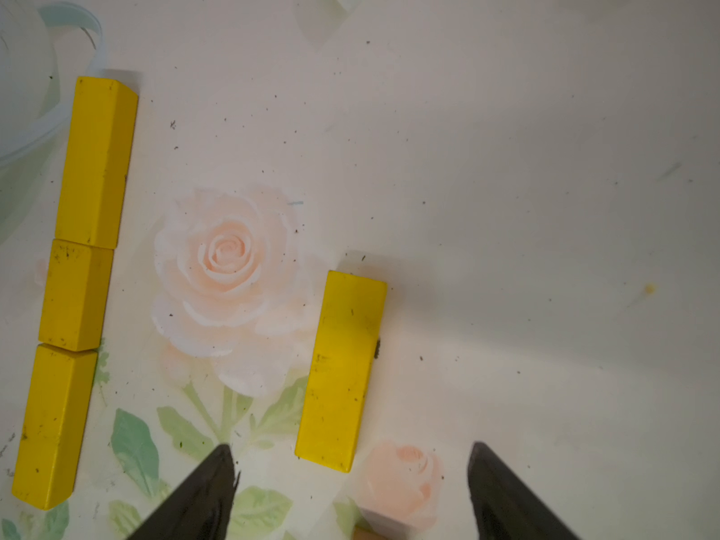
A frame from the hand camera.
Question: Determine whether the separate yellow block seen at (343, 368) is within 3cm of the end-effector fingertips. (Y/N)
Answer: N.

